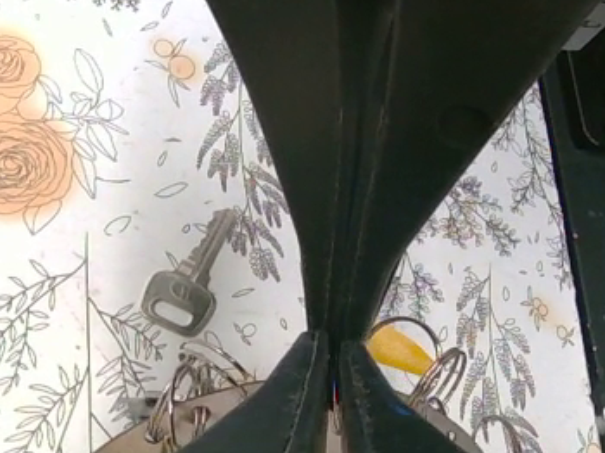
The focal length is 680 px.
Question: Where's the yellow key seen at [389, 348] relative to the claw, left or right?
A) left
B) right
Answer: B) right

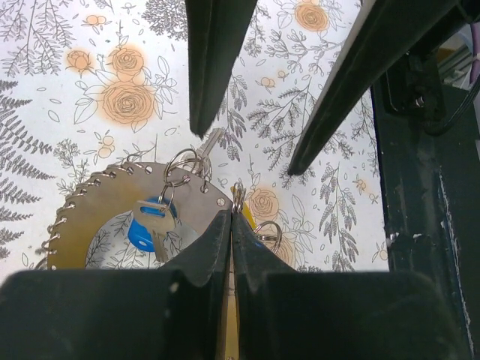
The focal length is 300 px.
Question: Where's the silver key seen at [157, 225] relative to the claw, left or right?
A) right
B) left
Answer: B) left

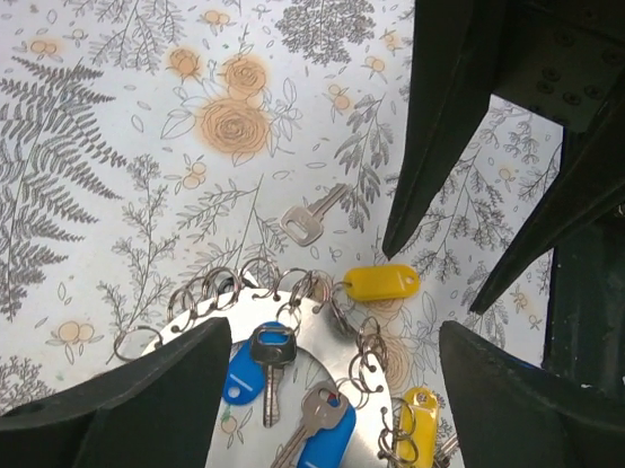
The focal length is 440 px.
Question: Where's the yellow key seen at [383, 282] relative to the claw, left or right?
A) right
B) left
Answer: A) right

